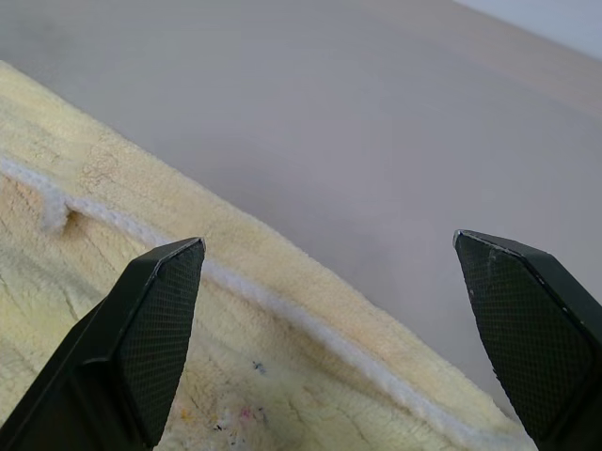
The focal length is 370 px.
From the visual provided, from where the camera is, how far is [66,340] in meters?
0.060

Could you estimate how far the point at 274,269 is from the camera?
0.170m

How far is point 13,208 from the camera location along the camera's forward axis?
0.577ft

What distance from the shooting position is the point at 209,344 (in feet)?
0.484

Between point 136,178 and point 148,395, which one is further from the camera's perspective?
point 136,178

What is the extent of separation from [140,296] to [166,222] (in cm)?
11.9

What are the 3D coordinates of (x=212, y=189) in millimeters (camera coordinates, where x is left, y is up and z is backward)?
(47, 20, -208)

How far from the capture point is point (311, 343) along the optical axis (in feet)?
0.483

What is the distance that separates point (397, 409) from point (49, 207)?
6.95 inches

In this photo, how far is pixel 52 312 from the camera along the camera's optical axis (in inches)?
5.79

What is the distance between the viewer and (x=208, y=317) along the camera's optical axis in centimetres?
15.5

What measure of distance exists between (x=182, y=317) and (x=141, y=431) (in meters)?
0.026

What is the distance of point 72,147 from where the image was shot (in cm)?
20.9

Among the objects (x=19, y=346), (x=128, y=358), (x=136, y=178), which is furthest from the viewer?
(x=136, y=178)

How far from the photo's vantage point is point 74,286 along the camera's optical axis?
15.5cm

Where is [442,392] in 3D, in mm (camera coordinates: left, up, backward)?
(-54, -62, -136)

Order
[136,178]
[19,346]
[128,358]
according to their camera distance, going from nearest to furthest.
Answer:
[128,358] → [19,346] → [136,178]

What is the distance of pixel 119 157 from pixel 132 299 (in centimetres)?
16.5

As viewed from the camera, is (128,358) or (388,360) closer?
(128,358)

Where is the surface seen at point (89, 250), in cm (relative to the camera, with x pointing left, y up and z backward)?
(9.3, -1.1, -16.6)

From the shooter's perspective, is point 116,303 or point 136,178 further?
point 136,178

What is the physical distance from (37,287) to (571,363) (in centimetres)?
17.9
